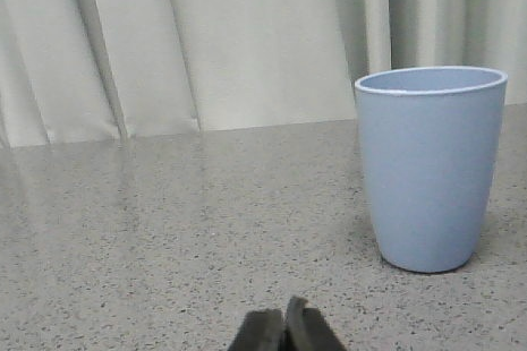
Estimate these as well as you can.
the blue cup width: 6.8 cm.
distance from camera to the blue cup: 28.2 cm.
longest side of the blue cup: 12.2 cm.
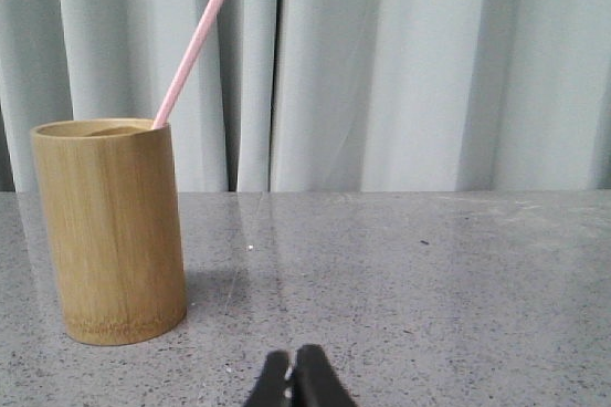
the bamboo cup width: 7.4 cm.
distance from camera to the chopstick: 32.7 cm.
longest side of the bamboo cup: 14.9 cm.
